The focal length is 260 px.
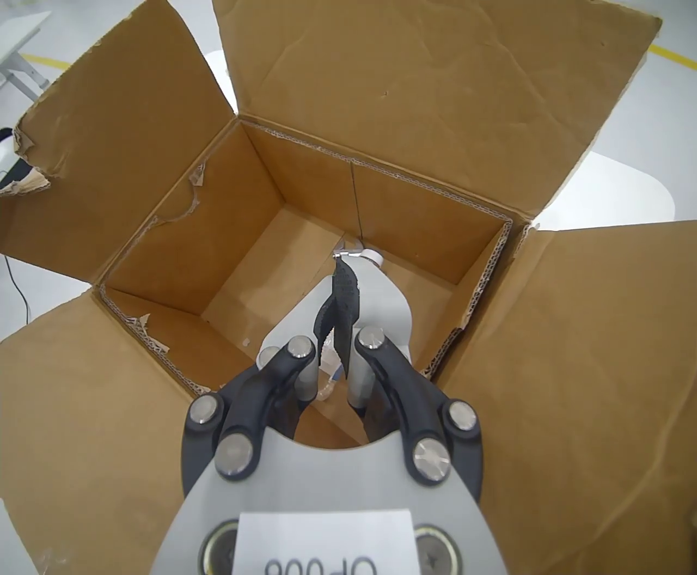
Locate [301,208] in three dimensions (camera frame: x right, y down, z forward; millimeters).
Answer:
(-59, -111, 409)

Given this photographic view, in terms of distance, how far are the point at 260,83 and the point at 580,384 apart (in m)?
0.321

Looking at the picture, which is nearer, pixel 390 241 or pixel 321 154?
pixel 321 154

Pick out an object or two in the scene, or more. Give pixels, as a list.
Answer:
- white tag (324,542)

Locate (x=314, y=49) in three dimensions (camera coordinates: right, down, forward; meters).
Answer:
(-0.018, -0.173, 0.188)

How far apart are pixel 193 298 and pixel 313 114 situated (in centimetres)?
27.1

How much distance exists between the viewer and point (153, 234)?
0.263 metres

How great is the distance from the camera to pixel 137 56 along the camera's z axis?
18.4 centimetres

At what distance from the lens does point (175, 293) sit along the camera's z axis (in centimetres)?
32.0

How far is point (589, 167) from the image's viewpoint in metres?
0.350

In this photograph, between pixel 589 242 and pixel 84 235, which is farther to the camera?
pixel 84 235

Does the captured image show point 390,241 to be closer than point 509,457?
No

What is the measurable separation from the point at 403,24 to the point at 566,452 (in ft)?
0.780

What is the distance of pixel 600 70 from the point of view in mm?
110

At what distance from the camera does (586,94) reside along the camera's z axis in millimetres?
119

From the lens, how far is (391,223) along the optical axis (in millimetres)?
297

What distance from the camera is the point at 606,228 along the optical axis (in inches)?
5.23

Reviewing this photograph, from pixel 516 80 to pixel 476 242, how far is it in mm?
126
